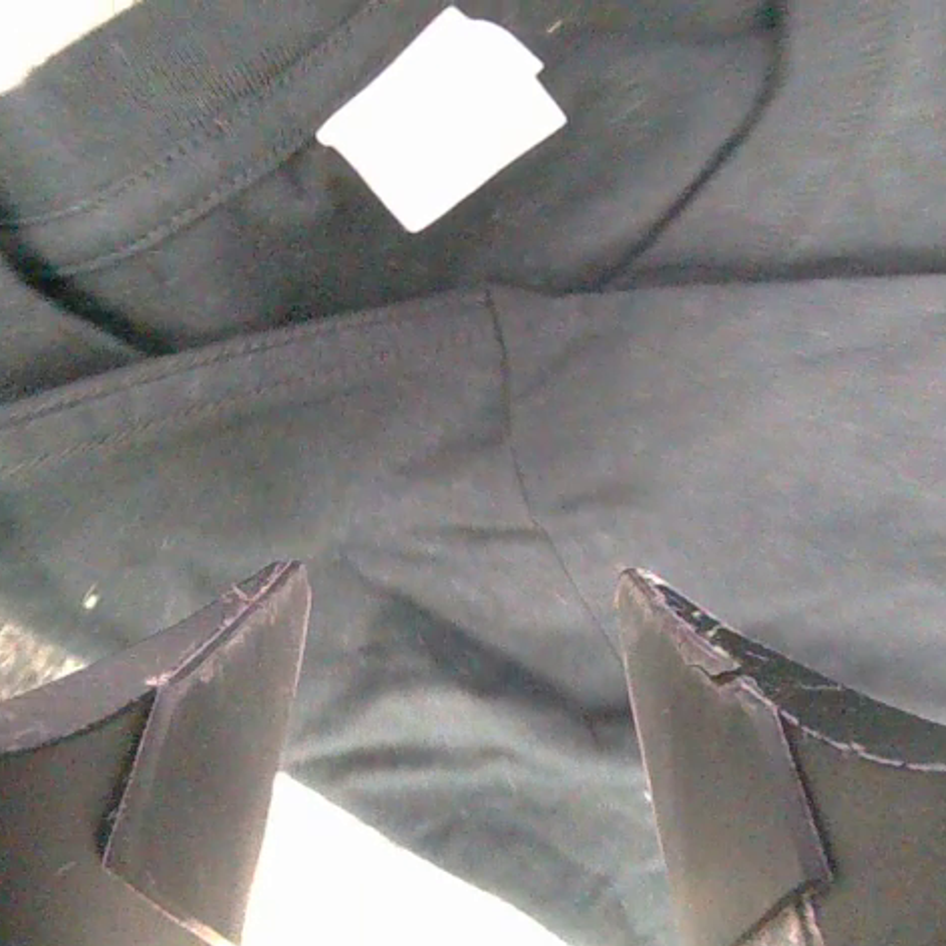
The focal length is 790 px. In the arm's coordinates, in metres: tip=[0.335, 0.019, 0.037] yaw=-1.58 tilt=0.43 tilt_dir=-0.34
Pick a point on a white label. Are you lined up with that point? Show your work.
White label: pixel (456, 109)
Spot straight below the gripper: (443, 521)
Offset right in the image ≈ 0.001 m
Offset up in the image ≈ 0.083 m
Image right, in the arm's axes = (cos(yaw), sin(yaw)) = (cos(-1.58), sin(-1.58)) = (-0.009, -1.000)
Image up, in the arm's axes = (-sin(yaw), cos(yaw)) = (1.000, -0.009)
Move = offset right × image right + offset up × image up = 0.001 × (-0.009, -1.000) + 0.083 × (1.000, -0.009) = (0.083, -0.002) m
Target = tip + move = (0.335, 0.019) + (0.083, -0.002) = (0.418, 0.017) m
Distance to move = √(0.083² + (-0.002)²) = 0.083 m
Lined up (within 0.02 m)? 0.083 ≥ 0.02, so no
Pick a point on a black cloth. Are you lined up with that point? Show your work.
Black cloth: pixel (760, 342)
Spot straight below the gripper: (443, 521)
Offset right in the image ≈ 0.066 m
Offset up in the image ≈ 0.040 m
Image right, in the arm's axes = (cos(yaw), sin(yaw)) = (cos(-1.58), sin(-1.58)) = (-0.009, -1.000)
Image up, in the arm's axes = (-sin(yaw), cos(yaw)) = (1.000, -0.009)
Move = offset right × image right + offset up × image up = 0.066 × (-0.009, -1.000) + 0.040 × (1.000, -0.009) = (0.039, -0.066) m
Target = tip + move = (0.335, 0.019) + (0.039, -0.066) = (0.374, -0.047) m
Distance to move = √(0.039² + (-0.066)²) = 0.077 m
Lined up (within 0.02 m)? 0.077 ≥ 0.02, so no
